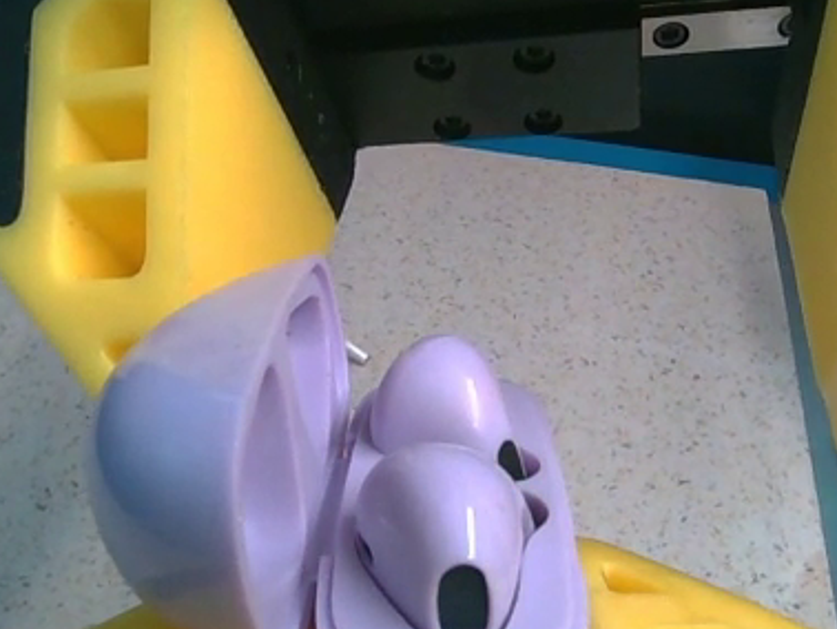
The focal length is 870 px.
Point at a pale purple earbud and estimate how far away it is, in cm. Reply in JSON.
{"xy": [443, 519], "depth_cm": 6.0}
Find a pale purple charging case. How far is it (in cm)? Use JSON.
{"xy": [231, 459], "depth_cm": 5.6}
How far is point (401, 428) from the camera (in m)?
0.080
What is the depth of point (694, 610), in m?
0.071
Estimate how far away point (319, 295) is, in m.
0.086
